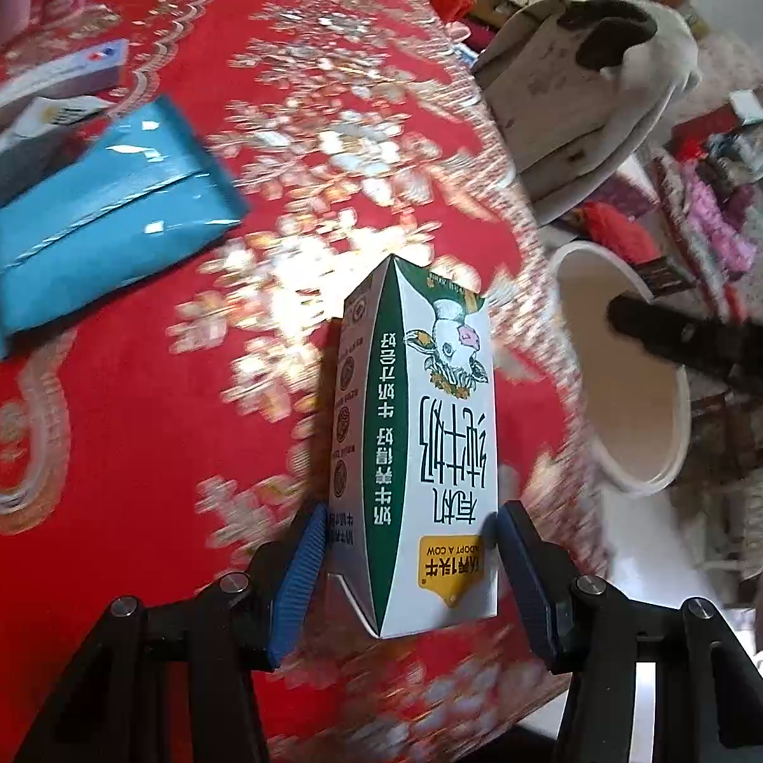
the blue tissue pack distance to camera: 0.109 m.
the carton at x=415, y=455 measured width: 0.052 m.
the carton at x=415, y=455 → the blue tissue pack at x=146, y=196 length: 0.141 m.
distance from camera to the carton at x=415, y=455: 0.107 m.
